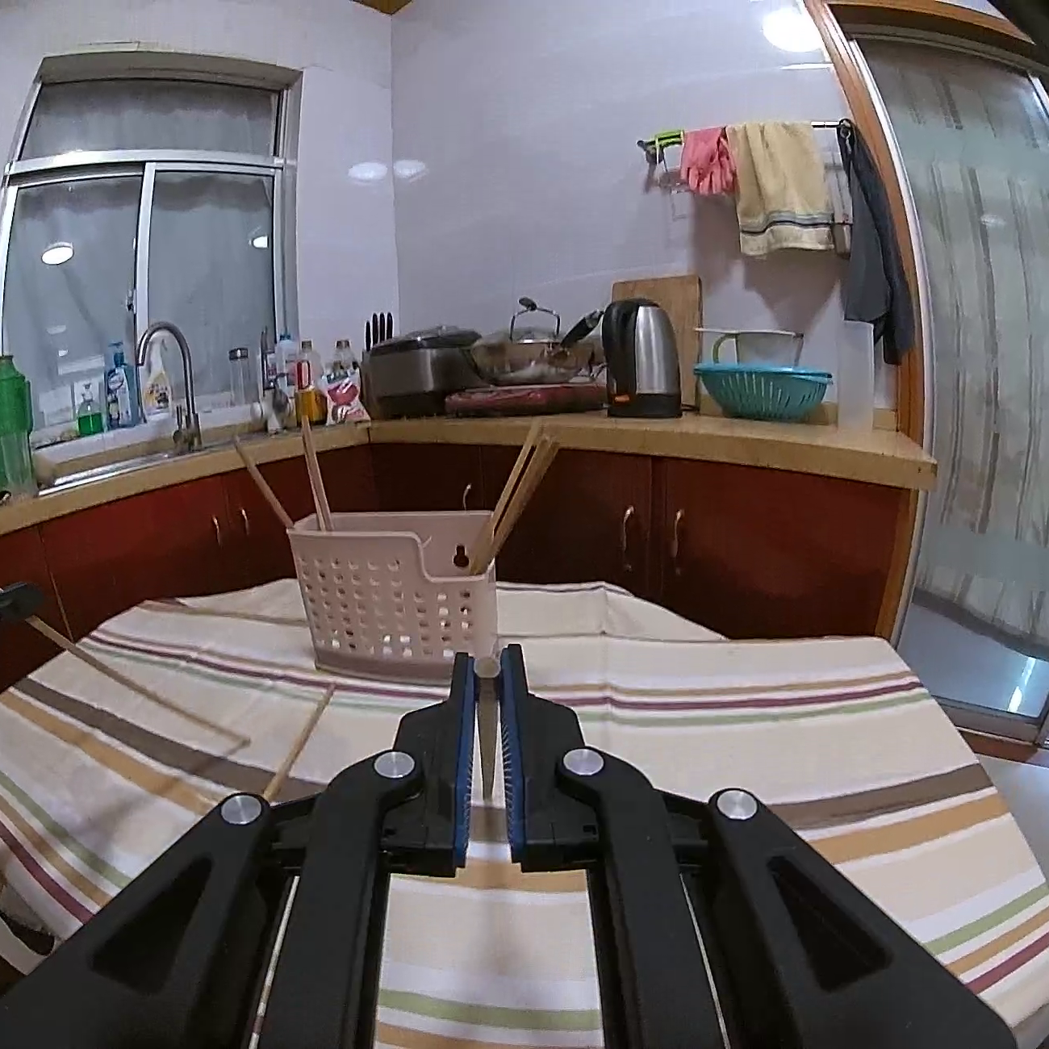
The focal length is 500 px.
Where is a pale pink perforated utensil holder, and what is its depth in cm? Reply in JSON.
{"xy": [390, 603], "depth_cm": 41.5}
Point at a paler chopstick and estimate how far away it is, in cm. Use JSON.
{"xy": [301, 741], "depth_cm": 35.7}
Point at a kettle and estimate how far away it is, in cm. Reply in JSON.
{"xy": [641, 355], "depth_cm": 80.8}
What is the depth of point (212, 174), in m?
1.241
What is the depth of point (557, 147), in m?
1.134
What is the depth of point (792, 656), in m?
0.413
